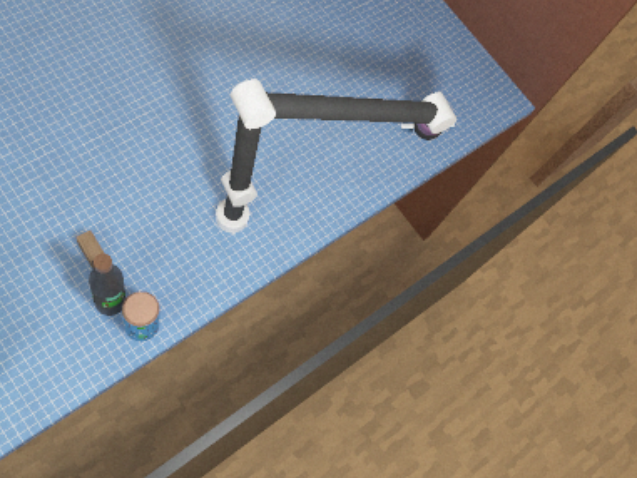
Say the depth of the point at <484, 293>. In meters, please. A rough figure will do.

about 2.7 meters

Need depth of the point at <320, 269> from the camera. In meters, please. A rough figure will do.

about 2.6 meters

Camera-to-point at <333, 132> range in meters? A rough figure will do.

about 1.7 meters

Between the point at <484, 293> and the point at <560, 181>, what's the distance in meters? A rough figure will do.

about 1.1 meters

